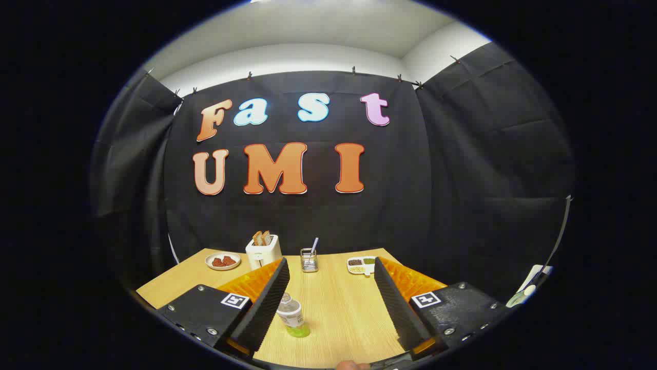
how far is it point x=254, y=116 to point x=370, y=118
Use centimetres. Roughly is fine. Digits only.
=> 71
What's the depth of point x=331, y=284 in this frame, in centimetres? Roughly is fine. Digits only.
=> 54
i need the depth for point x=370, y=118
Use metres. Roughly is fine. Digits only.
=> 0.92
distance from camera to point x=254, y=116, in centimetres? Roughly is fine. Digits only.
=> 86
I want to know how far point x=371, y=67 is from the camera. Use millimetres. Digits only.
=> 1047
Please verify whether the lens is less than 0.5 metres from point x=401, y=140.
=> no
